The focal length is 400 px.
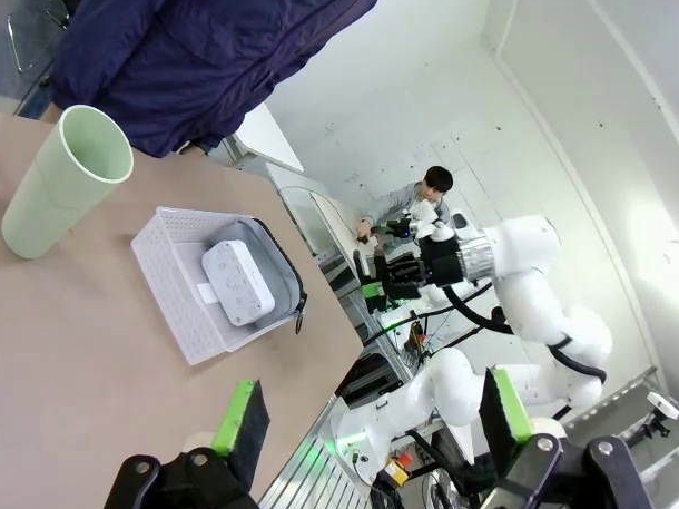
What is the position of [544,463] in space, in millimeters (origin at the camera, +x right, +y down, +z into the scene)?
(49, 50, 78)

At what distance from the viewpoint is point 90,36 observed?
17.25 inches

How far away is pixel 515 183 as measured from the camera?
2.857 metres

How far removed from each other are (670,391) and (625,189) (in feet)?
5.888

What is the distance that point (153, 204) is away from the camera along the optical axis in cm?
60.9

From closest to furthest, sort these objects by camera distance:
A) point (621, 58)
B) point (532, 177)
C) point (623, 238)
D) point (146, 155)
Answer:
point (146, 155), point (621, 58), point (623, 238), point (532, 177)

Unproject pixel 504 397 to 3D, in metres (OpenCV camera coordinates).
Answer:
(0.052, 0.044, 0.113)

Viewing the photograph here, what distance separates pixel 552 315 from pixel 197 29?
739 mm

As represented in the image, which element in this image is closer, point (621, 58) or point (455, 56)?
point (621, 58)

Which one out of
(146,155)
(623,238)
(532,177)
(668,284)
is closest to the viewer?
(146,155)

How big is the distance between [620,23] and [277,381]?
6.905 feet

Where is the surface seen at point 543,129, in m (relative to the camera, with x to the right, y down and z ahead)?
(1.593, -1.000, 2.783)

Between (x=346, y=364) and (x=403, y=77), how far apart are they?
2.610 m

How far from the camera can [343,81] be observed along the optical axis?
8.365ft

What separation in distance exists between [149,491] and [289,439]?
562 mm

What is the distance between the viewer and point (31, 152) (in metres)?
0.406

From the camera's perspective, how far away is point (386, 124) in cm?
302.5

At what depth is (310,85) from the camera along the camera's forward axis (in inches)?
93.48

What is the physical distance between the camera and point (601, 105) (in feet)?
6.342

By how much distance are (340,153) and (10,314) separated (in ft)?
9.641

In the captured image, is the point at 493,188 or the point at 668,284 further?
the point at 493,188

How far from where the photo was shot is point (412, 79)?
2987 mm

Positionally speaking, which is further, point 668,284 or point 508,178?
point 508,178
